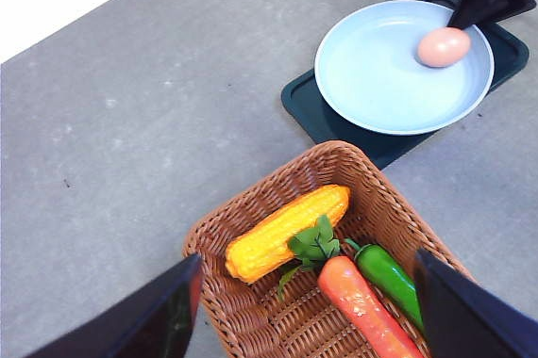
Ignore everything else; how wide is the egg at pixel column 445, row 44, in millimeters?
about 58 mm

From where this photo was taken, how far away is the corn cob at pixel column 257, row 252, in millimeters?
about 388 mm

